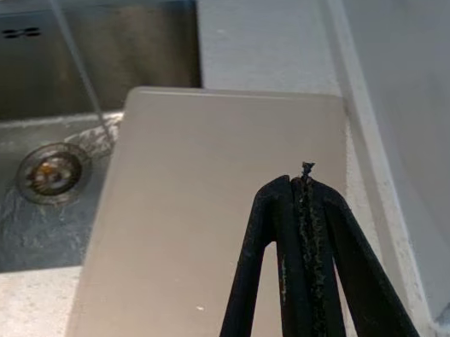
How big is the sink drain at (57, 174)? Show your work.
True span ≈ 11.6 cm
Opposite edges: (17, 174), (89, 174)
Span in pixels = 89 - 17 = 72 px
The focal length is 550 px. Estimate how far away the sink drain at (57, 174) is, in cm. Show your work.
Depth = focal length * true span / span in pixels = 550 * 11.6 / 72 = 88.6 cm
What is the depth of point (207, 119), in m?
0.612
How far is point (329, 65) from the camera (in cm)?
64.7
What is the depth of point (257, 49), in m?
0.671
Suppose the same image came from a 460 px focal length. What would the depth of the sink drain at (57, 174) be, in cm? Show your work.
Depth = focal length * true span / span in pixels = 460 * 11.6 / 72 = 74.1 cm
